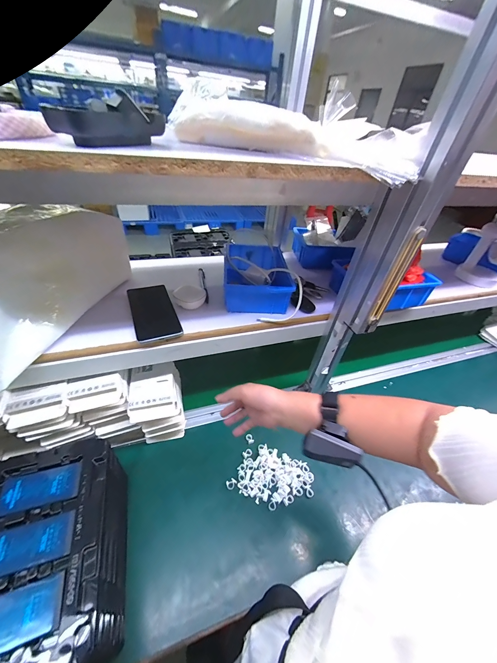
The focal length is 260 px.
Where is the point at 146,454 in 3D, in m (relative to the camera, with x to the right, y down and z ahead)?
(-0.197, 0.236, 0.502)

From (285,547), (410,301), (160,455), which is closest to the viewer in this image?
(285,547)

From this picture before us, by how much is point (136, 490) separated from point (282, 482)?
0.264 m

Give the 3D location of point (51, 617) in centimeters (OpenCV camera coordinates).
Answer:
(-19.2, 27.9, 25.5)

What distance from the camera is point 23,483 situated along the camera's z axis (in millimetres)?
336

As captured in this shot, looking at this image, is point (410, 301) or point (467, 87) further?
point (410, 301)

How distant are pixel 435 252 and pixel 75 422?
108.0 centimetres

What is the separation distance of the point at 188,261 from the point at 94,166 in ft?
1.463

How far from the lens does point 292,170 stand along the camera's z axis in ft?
0.945

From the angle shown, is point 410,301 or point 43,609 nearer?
point 43,609

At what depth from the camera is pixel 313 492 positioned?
1.615ft

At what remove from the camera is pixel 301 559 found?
42.5 centimetres

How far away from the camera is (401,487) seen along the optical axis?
1.691 ft

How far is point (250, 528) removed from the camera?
442 mm

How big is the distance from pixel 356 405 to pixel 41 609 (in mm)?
402

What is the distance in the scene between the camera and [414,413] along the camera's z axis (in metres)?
0.325

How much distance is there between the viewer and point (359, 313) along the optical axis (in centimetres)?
45.5

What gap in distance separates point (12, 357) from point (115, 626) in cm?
36.8

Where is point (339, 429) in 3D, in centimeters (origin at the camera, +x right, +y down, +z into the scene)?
(11.9, 12.8, 34.1)

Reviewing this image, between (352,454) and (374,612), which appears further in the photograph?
(352,454)

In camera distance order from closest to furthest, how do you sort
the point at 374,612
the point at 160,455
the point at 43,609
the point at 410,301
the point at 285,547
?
the point at 374,612
the point at 43,609
the point at 285,547
the point at 160,455
the point at 410,301

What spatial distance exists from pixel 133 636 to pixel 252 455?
289 millimetres

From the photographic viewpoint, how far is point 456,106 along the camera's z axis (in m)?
0.278
